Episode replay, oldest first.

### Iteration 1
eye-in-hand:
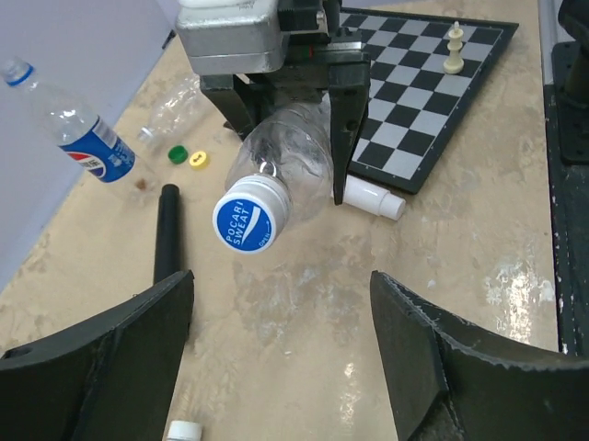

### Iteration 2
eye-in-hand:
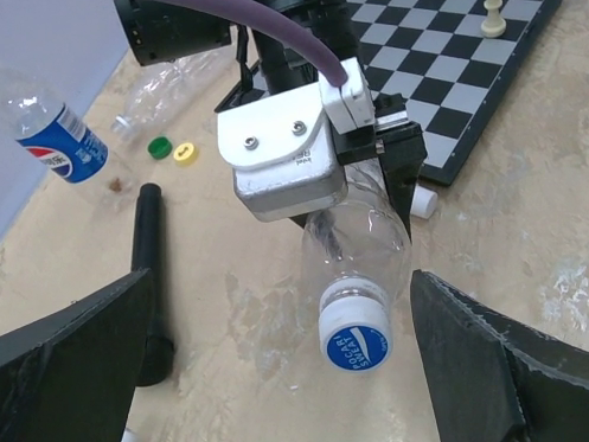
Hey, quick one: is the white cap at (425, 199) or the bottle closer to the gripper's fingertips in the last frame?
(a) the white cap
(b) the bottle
(b) the bottle
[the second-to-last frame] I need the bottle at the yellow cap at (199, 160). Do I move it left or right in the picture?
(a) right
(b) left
(a) right
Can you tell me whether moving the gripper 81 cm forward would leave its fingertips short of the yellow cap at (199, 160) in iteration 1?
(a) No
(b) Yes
(a) No
